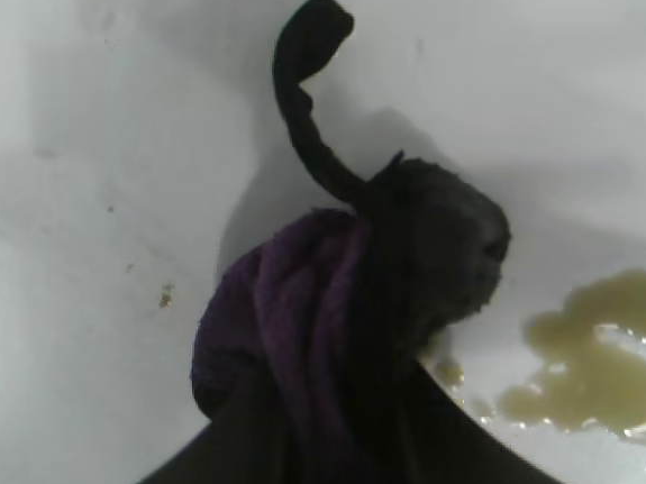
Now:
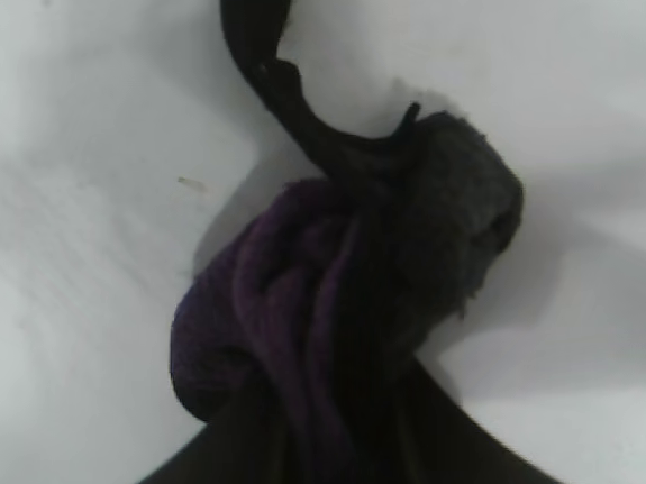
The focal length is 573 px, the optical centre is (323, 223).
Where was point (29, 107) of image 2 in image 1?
out of view
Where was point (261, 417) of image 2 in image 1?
on the gripper
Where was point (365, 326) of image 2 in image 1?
moved
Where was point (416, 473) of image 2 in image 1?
on the gripper
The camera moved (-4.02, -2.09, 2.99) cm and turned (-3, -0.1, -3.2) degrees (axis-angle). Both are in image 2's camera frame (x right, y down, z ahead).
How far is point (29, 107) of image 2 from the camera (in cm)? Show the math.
Match in image 1: out of view, so can't triangulate
Depth by eye ~ 13.4 cm
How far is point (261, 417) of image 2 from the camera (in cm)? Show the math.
Match in image 1: it moves with the camera, so can't triangulate
Depth by eye ~ 8.4 cm
